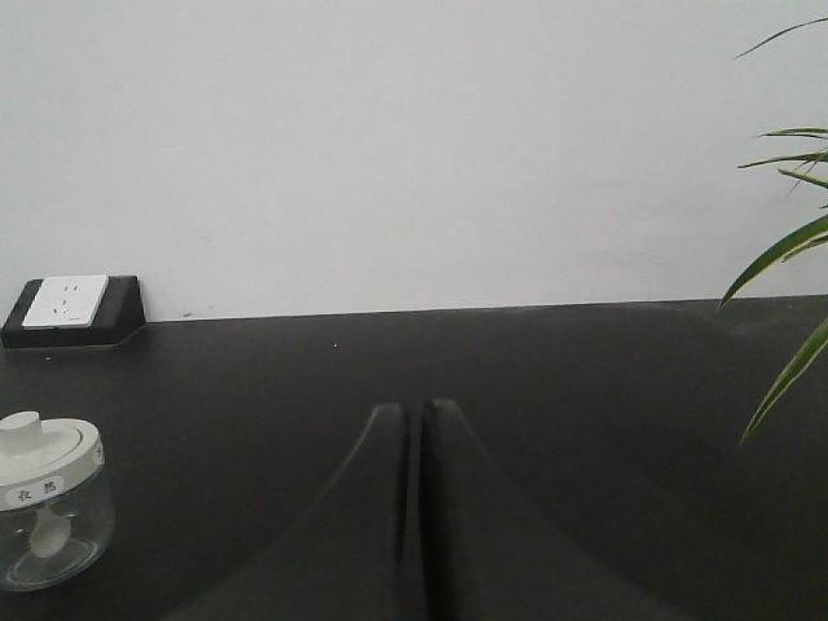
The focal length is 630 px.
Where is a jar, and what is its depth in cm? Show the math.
Pixel: (56, 501)
Edges: (57, 419), (57, 582)
Span in pixels = 582 − 419 = 163 px
Actual span ≈ 9.9 cm
Distance = focal length × actual span ÷ span in pixels = 630 × 9.9 ÷ 163 = 38.3 cm
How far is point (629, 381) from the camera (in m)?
0.640
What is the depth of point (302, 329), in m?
0.830
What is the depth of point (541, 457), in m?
0.505
